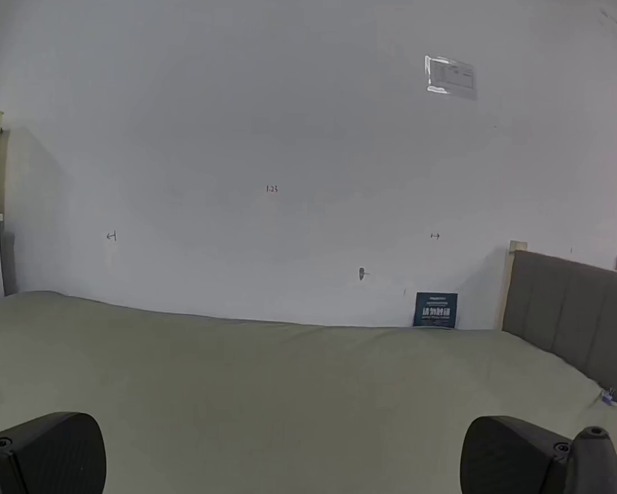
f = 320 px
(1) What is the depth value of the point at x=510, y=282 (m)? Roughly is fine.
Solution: 1.07 m
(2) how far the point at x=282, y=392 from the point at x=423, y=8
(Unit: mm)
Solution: 1474 mm
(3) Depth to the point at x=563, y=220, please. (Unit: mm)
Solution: 1143 mm
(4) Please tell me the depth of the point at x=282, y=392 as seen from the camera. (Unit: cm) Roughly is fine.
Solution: 62 cm
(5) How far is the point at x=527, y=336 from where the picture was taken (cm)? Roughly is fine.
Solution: 90 cm
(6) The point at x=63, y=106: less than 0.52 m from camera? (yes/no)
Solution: no
